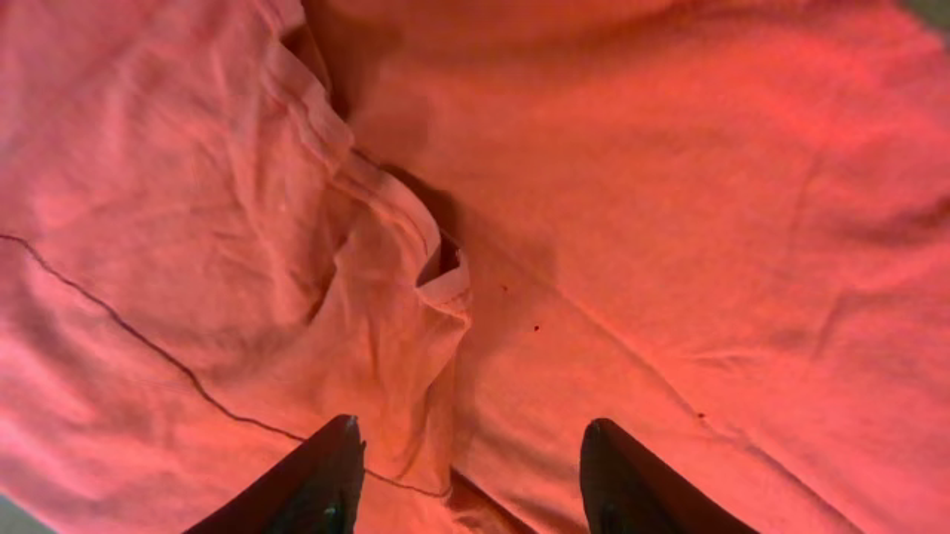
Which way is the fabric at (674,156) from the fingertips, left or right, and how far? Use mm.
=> 70 millimetres right
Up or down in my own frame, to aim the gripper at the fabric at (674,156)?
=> up
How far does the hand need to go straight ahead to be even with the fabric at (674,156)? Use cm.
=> 9.6 centimetres
